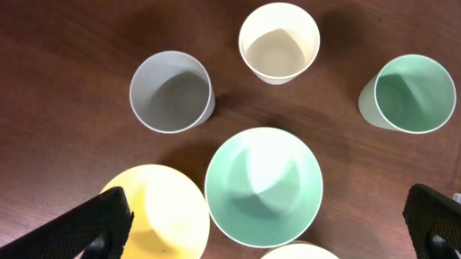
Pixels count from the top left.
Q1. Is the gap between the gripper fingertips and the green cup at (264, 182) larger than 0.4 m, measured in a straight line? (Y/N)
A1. N

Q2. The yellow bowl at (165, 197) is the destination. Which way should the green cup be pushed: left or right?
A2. left

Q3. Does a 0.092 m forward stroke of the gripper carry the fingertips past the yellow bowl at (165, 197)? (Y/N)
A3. N

